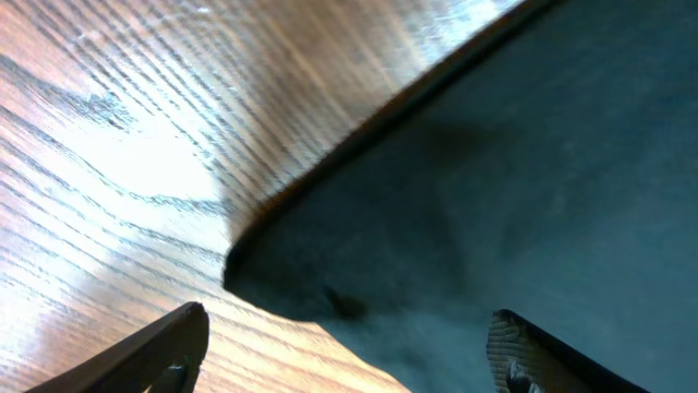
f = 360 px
<question>Estimate how much forward motion is left before the fingertips draw even with the black fabric near [515, 206]. Measure in millimetres.</question>
<answer>20</answer>
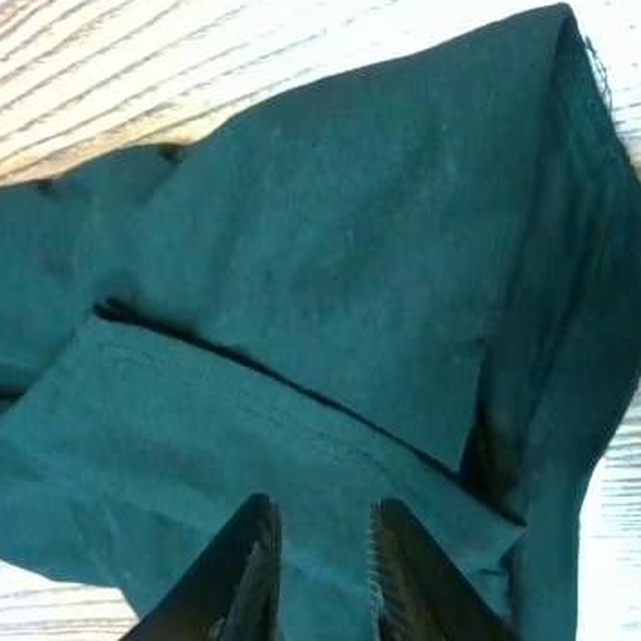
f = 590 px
<question>Estimate how much forward motion is left before the fingertips draw even with the black fabric near [316, 309]. Measure in millimetres.</question>
<answer>97</answer>
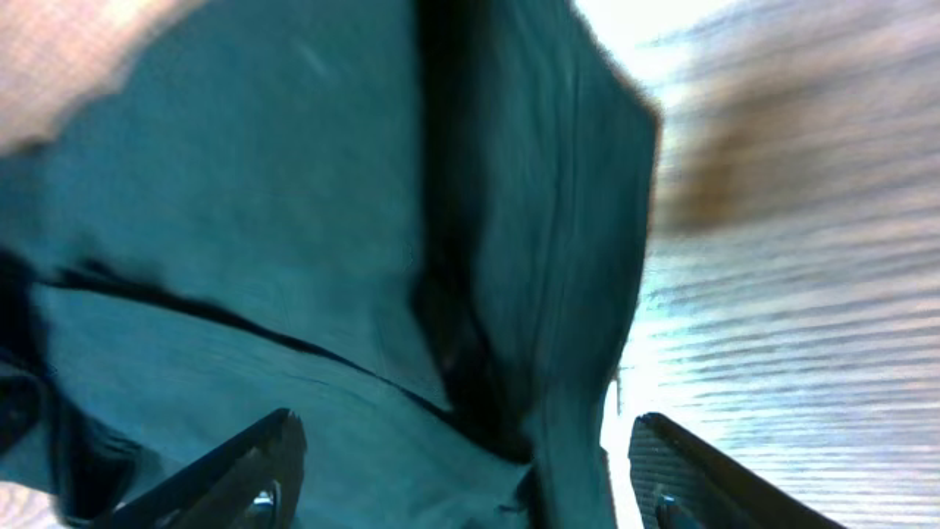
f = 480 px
<question>Estimate how much forward motion is left before the fingertips draw even with the black cloth near [325, 227]. Measure in millimetres.</question>
<answer>67</answer>
